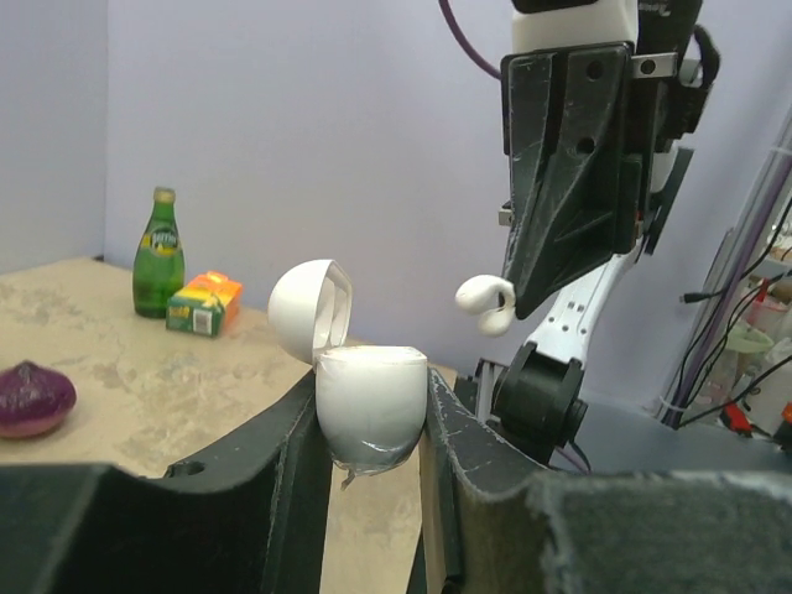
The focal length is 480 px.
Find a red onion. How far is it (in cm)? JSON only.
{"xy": [37, 395], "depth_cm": 42.3}
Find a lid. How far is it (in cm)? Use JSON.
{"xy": [309, 309], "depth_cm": 10.6}
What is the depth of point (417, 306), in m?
0.81
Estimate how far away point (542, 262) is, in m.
0.21
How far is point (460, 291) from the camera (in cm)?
20.3
